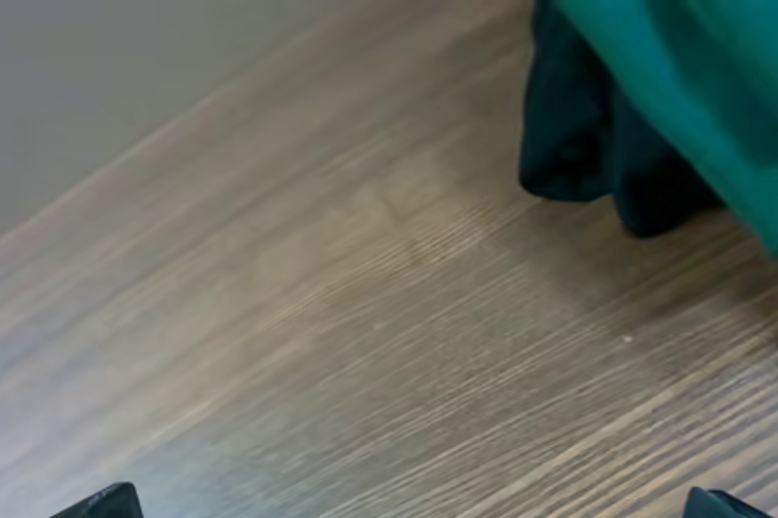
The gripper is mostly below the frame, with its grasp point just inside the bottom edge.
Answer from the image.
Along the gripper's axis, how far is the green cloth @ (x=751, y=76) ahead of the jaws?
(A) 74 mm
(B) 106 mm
B

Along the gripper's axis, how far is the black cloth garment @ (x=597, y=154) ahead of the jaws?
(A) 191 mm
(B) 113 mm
A

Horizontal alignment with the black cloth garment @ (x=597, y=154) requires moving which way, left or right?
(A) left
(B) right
B

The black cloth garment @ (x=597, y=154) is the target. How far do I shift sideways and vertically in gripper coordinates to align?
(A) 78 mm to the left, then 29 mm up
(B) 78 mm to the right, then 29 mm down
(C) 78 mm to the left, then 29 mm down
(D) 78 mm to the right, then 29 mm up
D

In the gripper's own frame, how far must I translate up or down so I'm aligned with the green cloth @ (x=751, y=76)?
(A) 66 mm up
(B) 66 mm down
A

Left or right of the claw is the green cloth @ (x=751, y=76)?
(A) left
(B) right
B

